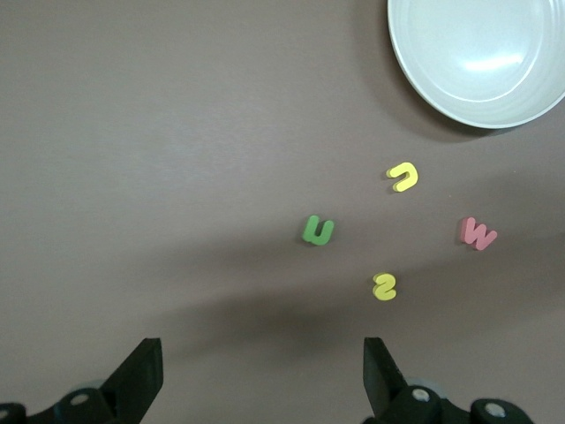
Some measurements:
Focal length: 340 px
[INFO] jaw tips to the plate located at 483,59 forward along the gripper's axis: 16.9 cm
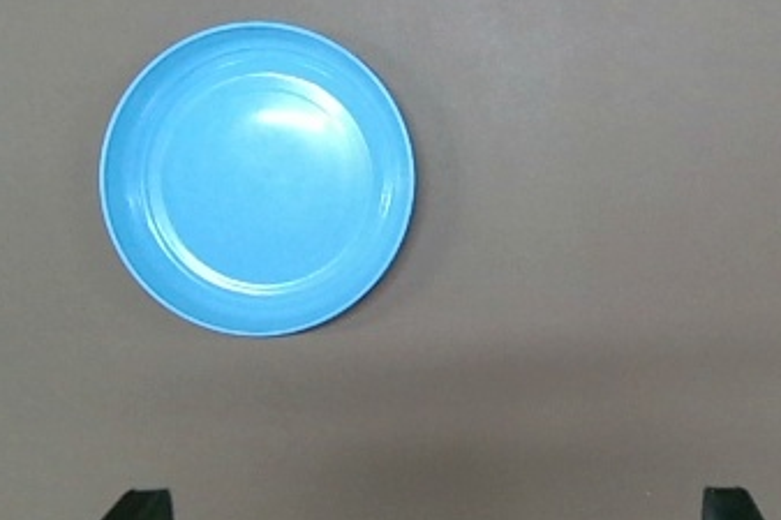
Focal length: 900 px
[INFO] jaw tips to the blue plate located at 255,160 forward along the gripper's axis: 41.7 cm
